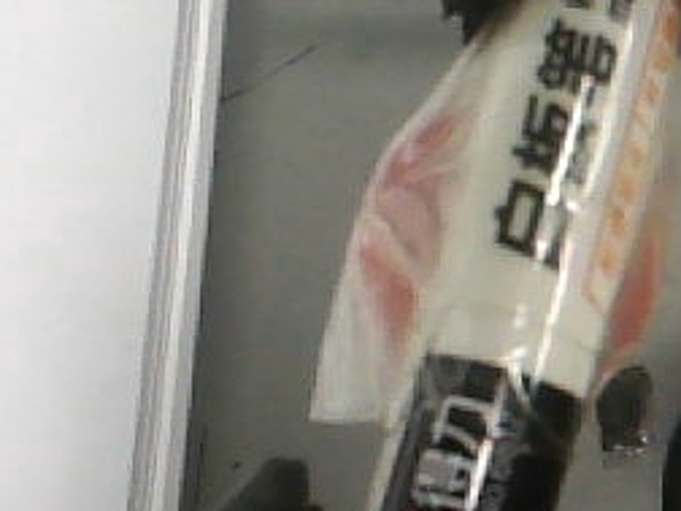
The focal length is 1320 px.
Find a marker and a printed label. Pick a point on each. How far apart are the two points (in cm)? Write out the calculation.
Marker: at (576, 68), depth: about 11.5 cm
Printed label: at (474, 482), depth: about 10.5 cm
Difference in the image plane: about 3.5 cm
Depth difference = 11.5 - 10.5 = 1.0 cm
Total distance = sqrt(difference in the image plane^2 + depth difference^2) = sqrt(3.5^2 + 1.0^2) = 3.6 cm
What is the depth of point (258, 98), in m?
1.15
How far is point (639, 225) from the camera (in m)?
0.12
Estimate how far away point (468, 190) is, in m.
0.11
